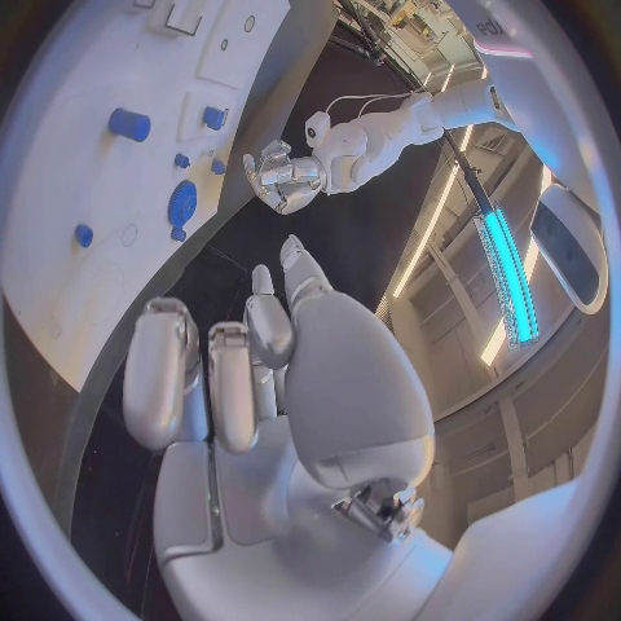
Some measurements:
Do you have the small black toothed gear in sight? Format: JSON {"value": false}
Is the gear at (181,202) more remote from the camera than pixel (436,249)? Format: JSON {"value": false}
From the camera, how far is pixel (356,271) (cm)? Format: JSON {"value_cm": 113.5}
